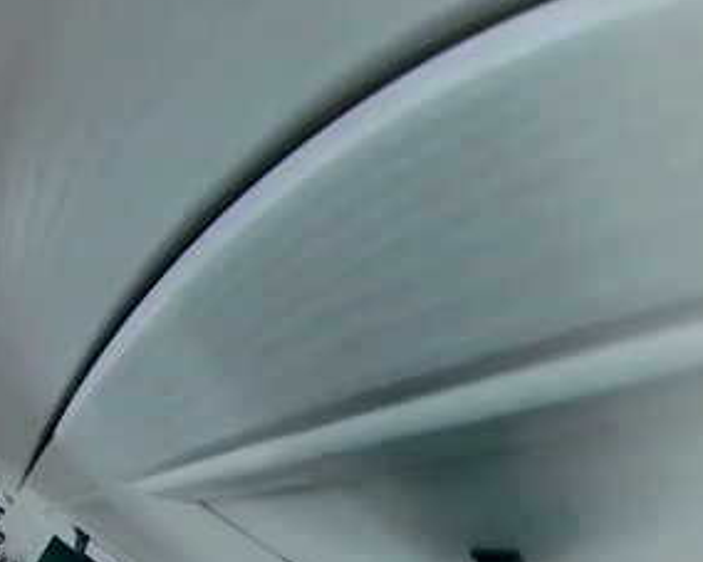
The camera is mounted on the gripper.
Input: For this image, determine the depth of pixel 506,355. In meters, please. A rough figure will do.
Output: About 0.07 meters.
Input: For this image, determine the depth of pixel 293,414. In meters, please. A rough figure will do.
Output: About 0.09 meters.
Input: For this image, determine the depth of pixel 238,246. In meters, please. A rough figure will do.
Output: About 0.09 meters.
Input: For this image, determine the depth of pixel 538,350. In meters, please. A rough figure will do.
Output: About 0.07 meters.
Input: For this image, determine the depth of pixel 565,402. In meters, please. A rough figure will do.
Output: About 0.06 meters.
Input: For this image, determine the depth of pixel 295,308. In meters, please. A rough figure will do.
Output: About 0.08 meters.
